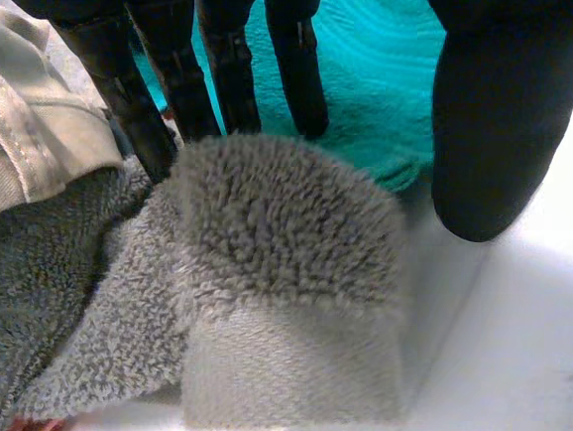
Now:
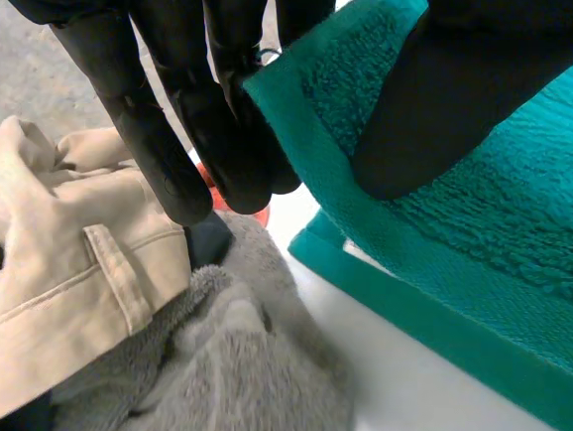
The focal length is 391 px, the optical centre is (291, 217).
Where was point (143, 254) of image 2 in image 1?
[45, 112]
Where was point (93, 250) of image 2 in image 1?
out of view
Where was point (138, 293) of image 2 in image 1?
[36, 138]
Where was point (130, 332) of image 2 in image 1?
[26, 195]
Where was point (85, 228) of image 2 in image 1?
out of view
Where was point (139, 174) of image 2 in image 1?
[34, 49]
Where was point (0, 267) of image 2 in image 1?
out of view
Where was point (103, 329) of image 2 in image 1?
out of view
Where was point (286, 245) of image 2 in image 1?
hidden
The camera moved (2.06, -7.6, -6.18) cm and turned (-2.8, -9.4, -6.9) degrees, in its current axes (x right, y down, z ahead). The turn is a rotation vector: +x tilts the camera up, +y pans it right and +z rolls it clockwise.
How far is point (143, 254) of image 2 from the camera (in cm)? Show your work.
Match in image 1: (45, 112)
Lens distortion: small
Corrected for the turn = (45, 112) rotated by (2.8, 9.4, 6.9) degrees = (138, 77)
Parallax in y = 77 - 254 = -177 px
Pixels from centre = 77 - 217 = -140 px
Depth = (focal length * move down - pixels from centre * move ahead) / parallax = (391 * (-7.6) - (-140) * (-6.18)) / (-177) = (-2971.6 - 865.2) / (-177) = -3836.8 / (-177) = 21.7 cm
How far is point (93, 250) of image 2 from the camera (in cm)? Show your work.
Match in image 1: out of view, so can't triangulate
Depth by eye ~ 18.3 cm
